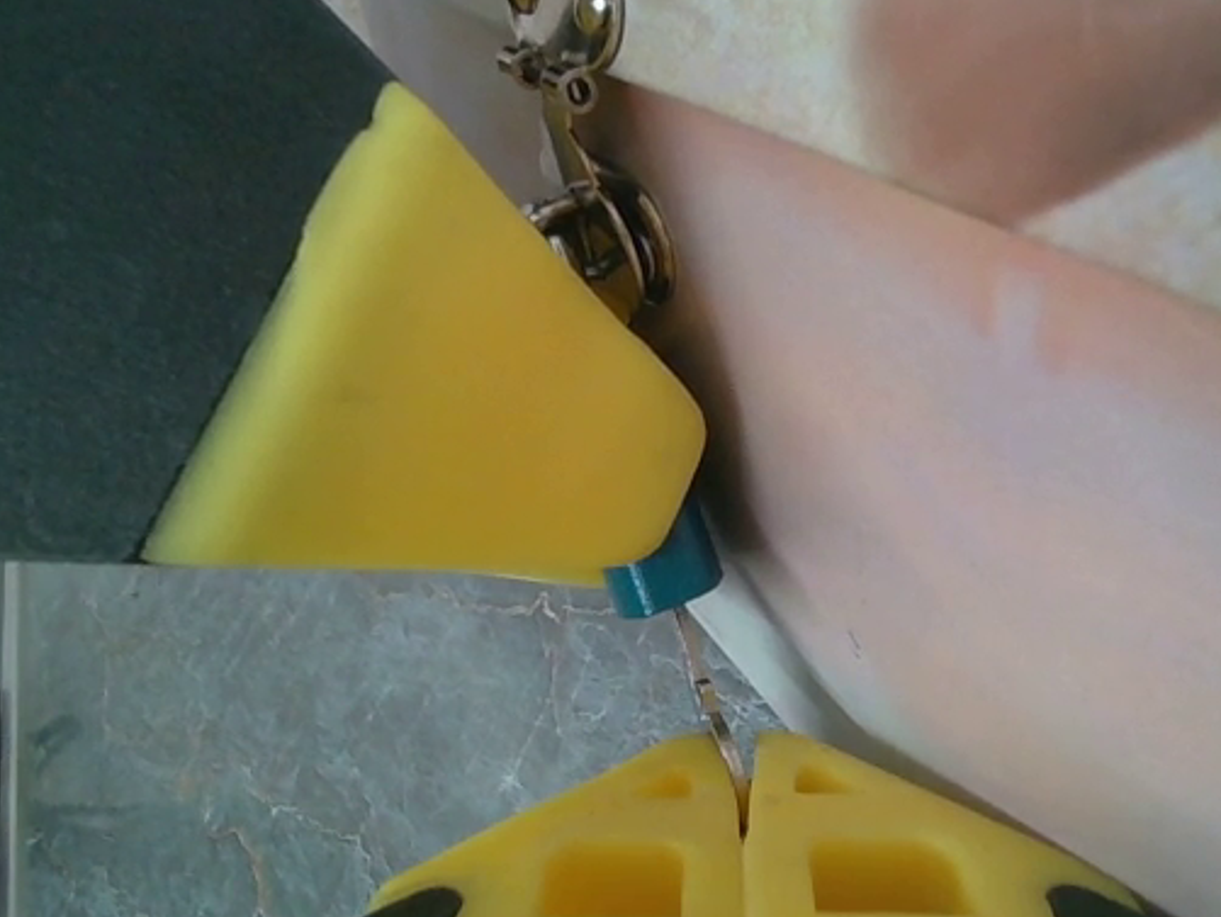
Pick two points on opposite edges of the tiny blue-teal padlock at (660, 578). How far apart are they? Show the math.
Real size ≈ 1.1 cm
Opposite edges: (620, 613), (709, 537)
Apparent size = √((709 − 620)² + (613 − 537)²) = 117 px
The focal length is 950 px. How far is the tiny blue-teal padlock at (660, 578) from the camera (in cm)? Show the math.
Depth = focal length × real size / apparent size = 950 × 1.1 / 117 = 8.9 cm
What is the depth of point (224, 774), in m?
0.341
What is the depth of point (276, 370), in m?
0.061
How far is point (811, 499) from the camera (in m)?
0.081
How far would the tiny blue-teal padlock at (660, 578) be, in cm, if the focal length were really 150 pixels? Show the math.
Depth = focal length × real size / apparent size = 150 × 1.1 / 117 = 1.4 cm
